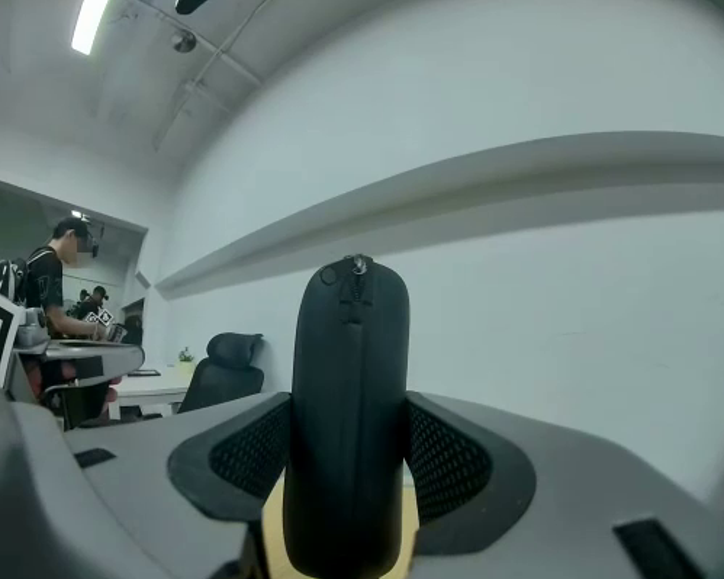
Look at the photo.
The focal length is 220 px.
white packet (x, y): not found
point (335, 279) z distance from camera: 10 cm
